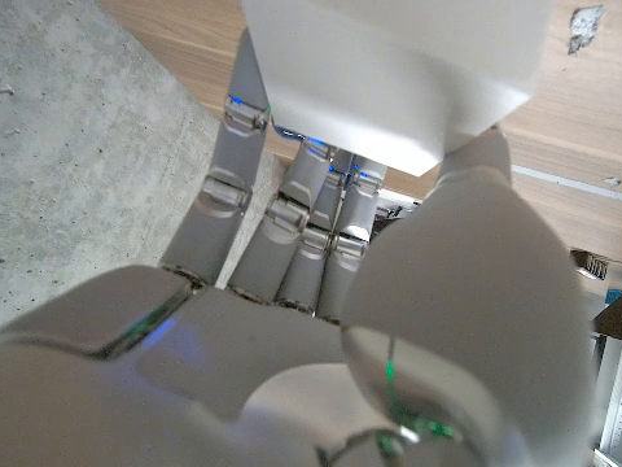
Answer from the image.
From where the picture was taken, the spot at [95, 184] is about 460 millimetres away.
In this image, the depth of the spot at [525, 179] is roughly 373 millimetres.
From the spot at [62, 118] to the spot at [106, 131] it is 56 millimetres.
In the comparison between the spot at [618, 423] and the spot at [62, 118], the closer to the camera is the spot at [62, 118].
